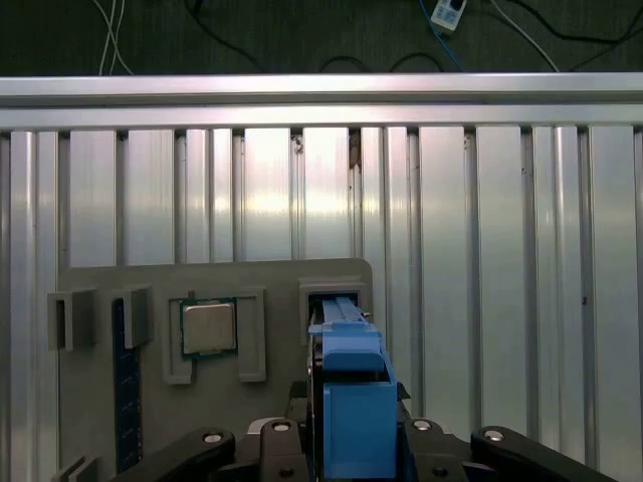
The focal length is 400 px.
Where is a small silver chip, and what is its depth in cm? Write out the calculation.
Location: (208, 321)
Opposite edges: (182, 329), (234, 325)
Apparent span = √((234 − 182)² + (329 − 325)²) = 52 px
True span ≈ 3.2 cm
Distance from the camera = focal length × true span / apparent span = 400 × 3.2 / 52 = 24.6 cm
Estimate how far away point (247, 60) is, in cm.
112.3
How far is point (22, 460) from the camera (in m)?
0.266
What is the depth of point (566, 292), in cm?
27.4
